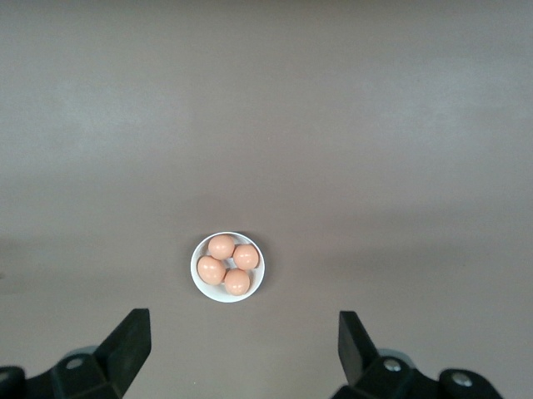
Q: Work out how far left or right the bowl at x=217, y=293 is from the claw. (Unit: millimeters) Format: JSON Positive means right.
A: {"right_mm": -70}
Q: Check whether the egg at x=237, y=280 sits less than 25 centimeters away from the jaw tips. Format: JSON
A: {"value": false}
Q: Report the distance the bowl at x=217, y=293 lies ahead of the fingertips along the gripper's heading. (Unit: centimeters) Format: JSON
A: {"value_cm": 35.6}
